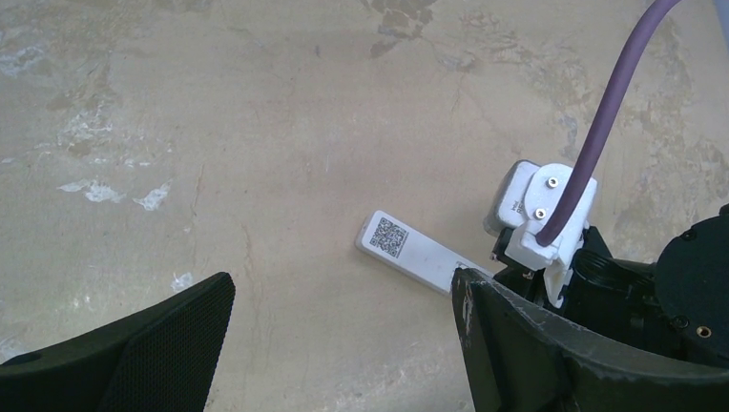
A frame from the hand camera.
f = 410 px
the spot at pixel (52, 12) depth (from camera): 31 centimetres
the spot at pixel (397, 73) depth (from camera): 40 centimetres
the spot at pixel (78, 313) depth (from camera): 29 centimetres
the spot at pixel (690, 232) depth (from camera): 17 centimetres
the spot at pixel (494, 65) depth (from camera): 45 centimetres
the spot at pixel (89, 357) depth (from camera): 7 centimetres
